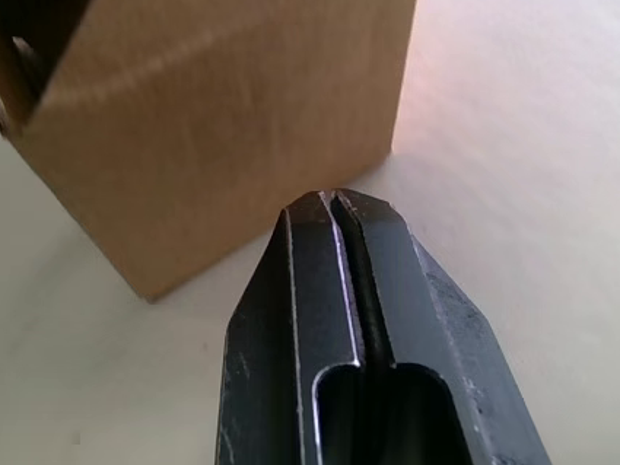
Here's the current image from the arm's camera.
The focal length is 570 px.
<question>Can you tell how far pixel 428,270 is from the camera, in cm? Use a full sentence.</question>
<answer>From the lens, pixel 428,270 is about 7.3 cm away.</answer>
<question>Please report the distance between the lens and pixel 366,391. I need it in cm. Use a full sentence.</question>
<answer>From where the picture was taken, pixel 366,391 is about 6.5 cm away.</answer>
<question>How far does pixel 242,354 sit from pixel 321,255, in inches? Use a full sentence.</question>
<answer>Between pixel 321,255 and pixel 242,354, the distance is 0.6 in.</answer>
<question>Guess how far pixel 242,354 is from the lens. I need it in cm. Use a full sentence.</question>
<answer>In camera coordinates, pixel 242,354 has a depth of 6.6 cm.</answer>
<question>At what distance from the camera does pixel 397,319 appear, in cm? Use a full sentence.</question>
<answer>The distance between the lens and pixel 397,319 is 6.5 cm.</answer>
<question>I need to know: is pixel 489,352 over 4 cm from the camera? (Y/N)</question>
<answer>Y</answer>
